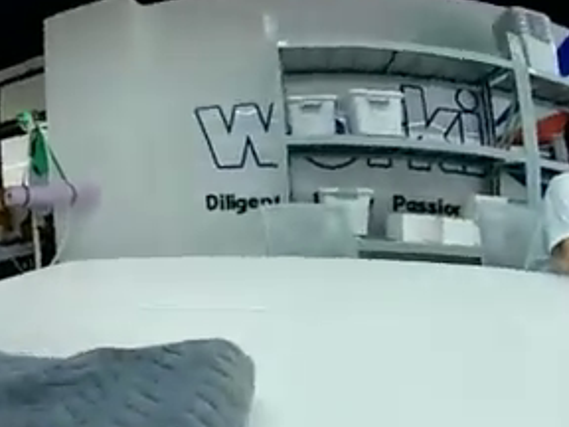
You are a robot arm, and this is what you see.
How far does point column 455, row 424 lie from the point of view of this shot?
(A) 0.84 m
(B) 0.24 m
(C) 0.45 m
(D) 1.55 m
B

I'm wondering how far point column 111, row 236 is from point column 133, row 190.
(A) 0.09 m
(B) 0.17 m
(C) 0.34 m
C

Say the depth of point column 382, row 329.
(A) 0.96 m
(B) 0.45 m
B

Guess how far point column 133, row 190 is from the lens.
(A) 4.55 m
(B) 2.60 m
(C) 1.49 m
B

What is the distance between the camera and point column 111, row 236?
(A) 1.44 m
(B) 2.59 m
B

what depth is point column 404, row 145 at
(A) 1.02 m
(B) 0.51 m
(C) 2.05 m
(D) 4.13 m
C

